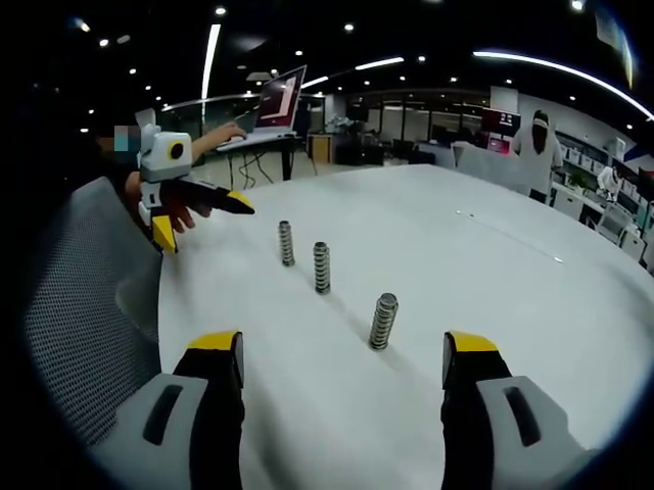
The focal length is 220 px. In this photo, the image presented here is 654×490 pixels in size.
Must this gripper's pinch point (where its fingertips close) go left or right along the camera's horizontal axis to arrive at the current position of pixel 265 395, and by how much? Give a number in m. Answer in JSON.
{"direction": "left", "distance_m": 0.056}

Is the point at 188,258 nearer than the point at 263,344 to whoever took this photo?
No

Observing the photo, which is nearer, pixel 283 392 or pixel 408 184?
pixel 283 392

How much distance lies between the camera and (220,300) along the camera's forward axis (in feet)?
0.70

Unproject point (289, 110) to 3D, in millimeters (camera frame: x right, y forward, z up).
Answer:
(-148, 604, 431)

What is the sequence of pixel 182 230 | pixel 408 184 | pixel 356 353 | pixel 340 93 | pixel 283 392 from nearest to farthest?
pixel 283 392
pixel 356 353
pixel 182 230
pixel 408 184
pixel 340 93

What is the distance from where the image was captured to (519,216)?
17.89 inches

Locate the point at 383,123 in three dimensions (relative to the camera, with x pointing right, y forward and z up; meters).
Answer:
(1.215, 4.717, 2.970)

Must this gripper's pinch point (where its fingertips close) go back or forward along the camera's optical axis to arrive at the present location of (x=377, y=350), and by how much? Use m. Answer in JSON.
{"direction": "forward", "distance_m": 0.039}

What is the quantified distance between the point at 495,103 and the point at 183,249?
15.864ft

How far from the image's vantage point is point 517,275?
23.8 centimetres

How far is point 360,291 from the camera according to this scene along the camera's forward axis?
0.761ft

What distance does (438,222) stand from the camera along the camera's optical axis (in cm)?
39.9

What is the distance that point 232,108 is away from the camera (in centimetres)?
394.0

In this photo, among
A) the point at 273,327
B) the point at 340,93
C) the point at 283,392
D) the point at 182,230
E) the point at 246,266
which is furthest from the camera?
the point at 340,93

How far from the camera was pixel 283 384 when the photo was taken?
13.6 cm

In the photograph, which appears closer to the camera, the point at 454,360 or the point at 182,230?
the point at 454,360

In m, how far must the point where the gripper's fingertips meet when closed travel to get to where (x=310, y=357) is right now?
0.05

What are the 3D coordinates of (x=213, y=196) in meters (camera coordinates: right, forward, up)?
(-0.176, 0.272, 0.066)

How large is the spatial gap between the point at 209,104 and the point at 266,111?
4838 mm

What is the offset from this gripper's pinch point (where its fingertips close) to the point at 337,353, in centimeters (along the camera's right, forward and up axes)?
(-0.2, 3.8, -3.1)

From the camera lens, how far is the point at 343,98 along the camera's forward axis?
4837mm

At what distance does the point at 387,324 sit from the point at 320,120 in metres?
5.80

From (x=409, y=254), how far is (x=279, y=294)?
0.18 metres

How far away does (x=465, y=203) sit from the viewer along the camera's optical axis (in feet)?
1.69

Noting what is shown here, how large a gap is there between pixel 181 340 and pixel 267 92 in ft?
3.00

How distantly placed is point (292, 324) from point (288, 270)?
8.9 cm
